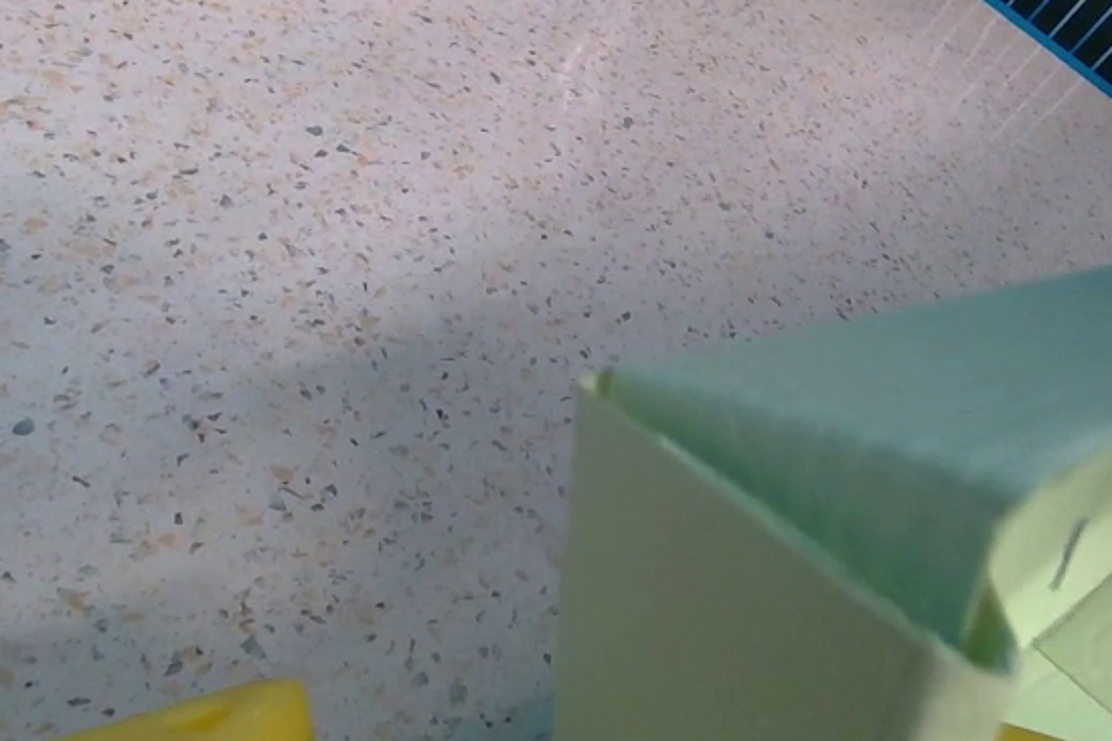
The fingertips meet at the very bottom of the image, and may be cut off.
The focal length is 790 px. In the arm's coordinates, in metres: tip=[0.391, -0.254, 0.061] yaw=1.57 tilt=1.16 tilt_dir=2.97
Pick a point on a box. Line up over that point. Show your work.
Box: pixel (754, 659)
Going straight down, the gripper lands at: (561, 723)
Gap right in the image ≈ 0.002 m
Gap up in the image ≈ -0.006 m (measured parallel to the ground, though from here the point appears above the landing spot)
Image right, in the arm's axes = (cos(yaw), sin(yaw)) = (cos(1.57), sin(1.57)) = (0.001, 1.000)
Image up, in the arm's axes = (-sin(yaw), cos(yaw)) = (-1.000, 0.001)
Move = gap right × image right + gap up × image up = 0.002 × (0.001, 1.000) + (-0.006) × (-1.000, 0.001) = (0.006, 0.002) m
Goal = tip + move = (0.391, -0.254) + (0.006, 0.002) = (0.397, -0.252) m
Distance to move = √(0.006² + 0.002²) = 0.006 m
Lined up already (within 0.02 m)? 0.006 < 0.02, so yes
